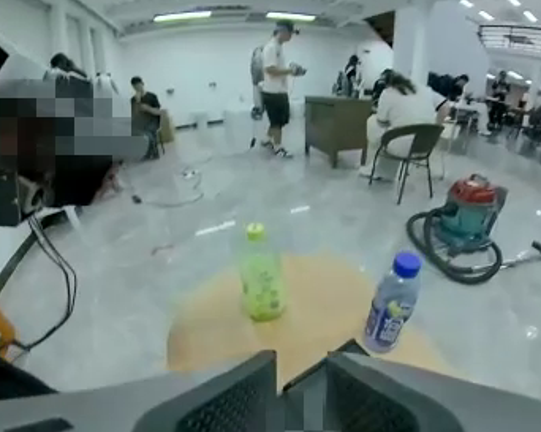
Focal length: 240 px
Depth reading at the spot at (124, 230)? No need to be exact.
=> 1.8 m.
Is the spot at (347, 173) nearer to the point the photo was taken from than the spot at (307, 10)? Answer yes or no.
=> Yes.
So which is further, the spot at (149, 277) or the spot at (423, 282)?
=> The spot at (149, 277).
So how far away from us is the spot at (83, 238) in this picture? No need to be exact.
=> 1.8 m.
Tell me if the spot at (312, 76) is beyond 3 m from the camera. Answer yes or no.
=> Yes.
